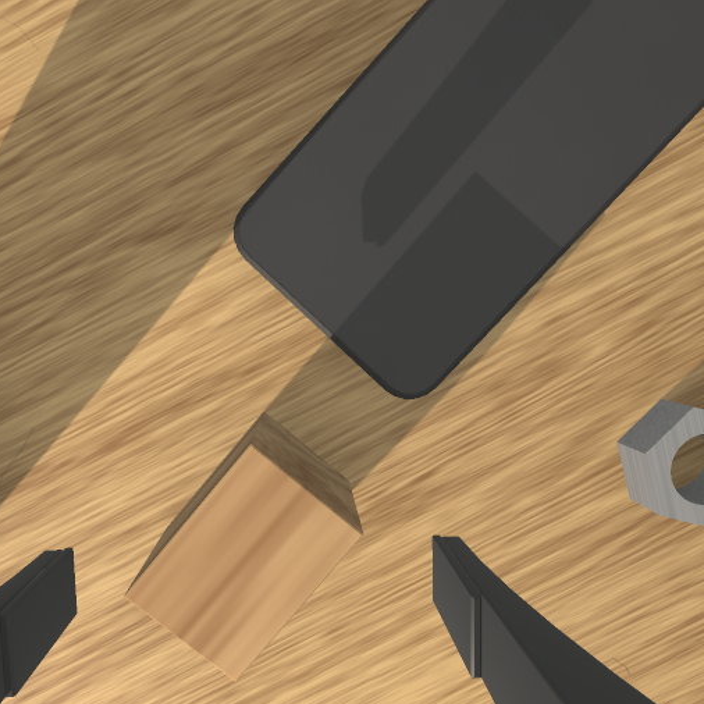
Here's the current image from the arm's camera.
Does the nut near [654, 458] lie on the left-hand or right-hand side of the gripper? right
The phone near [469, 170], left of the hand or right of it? right
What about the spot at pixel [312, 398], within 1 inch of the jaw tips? no
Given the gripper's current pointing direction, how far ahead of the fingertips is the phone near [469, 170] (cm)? 4.8 centimetres
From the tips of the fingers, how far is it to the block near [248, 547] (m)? 0.010 metres
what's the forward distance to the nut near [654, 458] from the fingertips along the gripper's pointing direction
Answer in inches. 1.6 inches
